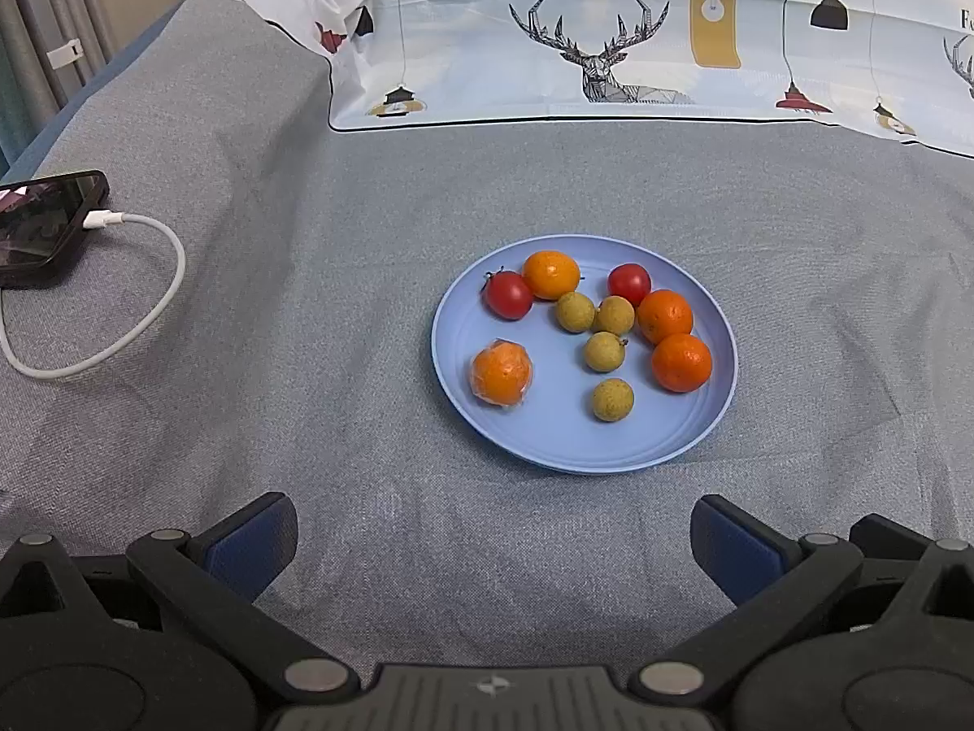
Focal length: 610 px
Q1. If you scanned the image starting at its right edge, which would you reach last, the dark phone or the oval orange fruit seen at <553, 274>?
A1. The dark phone

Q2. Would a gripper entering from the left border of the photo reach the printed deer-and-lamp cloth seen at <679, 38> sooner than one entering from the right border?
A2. No

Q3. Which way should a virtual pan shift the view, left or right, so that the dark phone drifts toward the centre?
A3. Left

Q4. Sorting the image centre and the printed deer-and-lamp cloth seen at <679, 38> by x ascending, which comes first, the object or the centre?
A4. The centre

